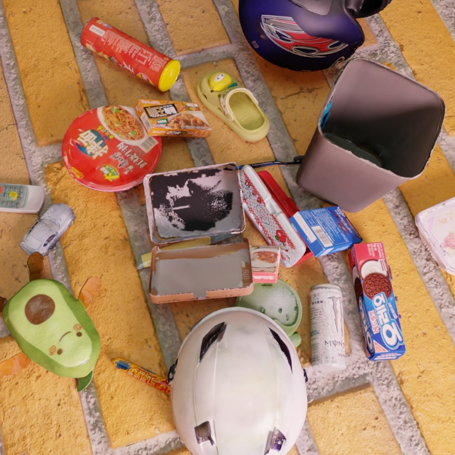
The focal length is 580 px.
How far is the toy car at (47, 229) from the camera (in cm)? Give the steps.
Opposite edges: (68, 205), (27, 254)
True size across the view ≈ 11.9 cm
Apparent size = √((68 - 27)² + (254 - 205)²) = 64 px
Depth = focal length × true size / apparent size = 580 × 11.9 / 64 = 107.8 cm
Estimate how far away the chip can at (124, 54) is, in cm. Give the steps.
Opposite edges: (82, 29), (176, 79)
True size across the view ≈ 22.6 cm
Apparent size = √((176 - 82)² + (79 - 29)²) = 106 px
Depth = focal length × true size / apparent size = 580 × 22.6 / 106 = 123.7 cm
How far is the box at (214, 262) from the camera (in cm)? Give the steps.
Opposite edges: (198, 166), (197, 300)
True size across the view ≈ 23.8 cm
Apparent size = √((198 - 197)² + (300 - 166)²) = 134 px
Depth = focal length × true size / apparent size = 580 × 23.8 / 134 = 103.0 cm
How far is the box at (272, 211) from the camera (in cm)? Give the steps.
Opposite edges: (240, 168), (306, 259)
True size across the view ≈ 21.0 cm
Apparent size = √((306 - 240)² + (259 - 168)²) = 112 px
Depth = focal length × true size / apparent size = 580 × 21.0 / 112 = 108.8 cm
